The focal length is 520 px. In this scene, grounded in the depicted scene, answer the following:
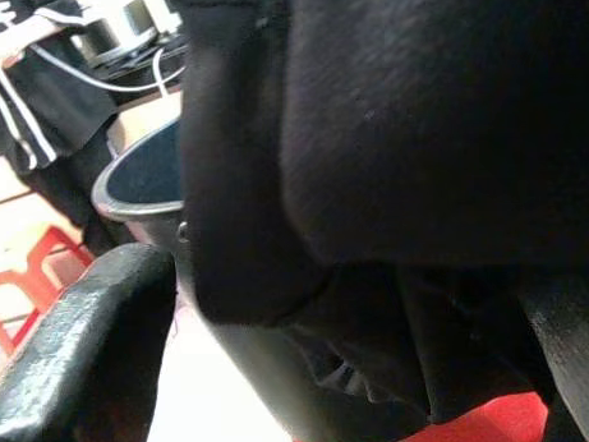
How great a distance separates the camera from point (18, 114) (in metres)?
1.09

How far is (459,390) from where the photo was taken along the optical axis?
0.13 meters

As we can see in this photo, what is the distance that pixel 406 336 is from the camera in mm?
125

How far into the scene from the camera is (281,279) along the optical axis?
0.304 ft

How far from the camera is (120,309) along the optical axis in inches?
2.85

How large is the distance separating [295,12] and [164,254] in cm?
4.8

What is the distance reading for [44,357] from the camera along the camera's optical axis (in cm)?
6.2

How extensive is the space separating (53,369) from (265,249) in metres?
0.04

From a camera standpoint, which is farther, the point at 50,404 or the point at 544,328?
the point at 544,328

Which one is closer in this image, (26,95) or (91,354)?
(91,354)

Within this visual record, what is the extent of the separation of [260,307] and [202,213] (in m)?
0.02

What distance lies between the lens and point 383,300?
0.12 m

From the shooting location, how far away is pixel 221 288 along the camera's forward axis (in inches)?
3.71

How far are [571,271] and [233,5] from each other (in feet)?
0.21

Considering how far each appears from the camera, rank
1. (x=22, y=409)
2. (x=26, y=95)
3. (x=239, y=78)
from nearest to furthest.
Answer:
(x=22, y=409) → (x=239, y=78) → (x=26, y=95)

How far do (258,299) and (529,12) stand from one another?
0.212 ft

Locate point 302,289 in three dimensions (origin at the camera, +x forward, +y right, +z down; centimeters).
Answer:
(9.6, 0.1, 1.3)

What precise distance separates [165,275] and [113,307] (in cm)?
1.7

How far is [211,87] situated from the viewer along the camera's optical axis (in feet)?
0.27

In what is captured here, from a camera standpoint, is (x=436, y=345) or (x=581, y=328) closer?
(x=581, y=328)

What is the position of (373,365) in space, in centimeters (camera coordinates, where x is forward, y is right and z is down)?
(13.4, 2.0, 3.7)

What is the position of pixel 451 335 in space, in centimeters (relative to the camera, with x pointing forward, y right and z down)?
(11.7, 3.6, 2.6)

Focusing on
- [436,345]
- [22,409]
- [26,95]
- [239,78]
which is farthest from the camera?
[26,95]
